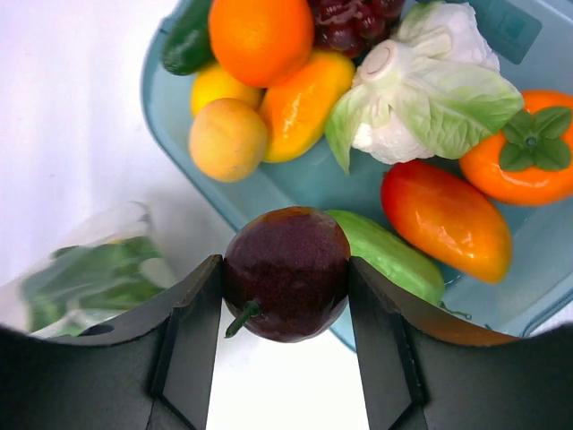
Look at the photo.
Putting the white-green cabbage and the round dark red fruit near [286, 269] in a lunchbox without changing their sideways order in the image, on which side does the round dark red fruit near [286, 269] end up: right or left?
left
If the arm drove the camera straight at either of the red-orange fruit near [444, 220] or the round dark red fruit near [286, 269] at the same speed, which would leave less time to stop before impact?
the round dark red fruit
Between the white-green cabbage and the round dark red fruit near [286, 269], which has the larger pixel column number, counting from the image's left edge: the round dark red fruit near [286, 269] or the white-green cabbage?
the white-green cabbage
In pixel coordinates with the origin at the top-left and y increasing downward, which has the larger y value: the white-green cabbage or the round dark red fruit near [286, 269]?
the round dark red fruit
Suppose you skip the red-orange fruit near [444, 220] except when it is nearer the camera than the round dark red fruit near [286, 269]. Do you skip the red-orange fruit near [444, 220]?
yes
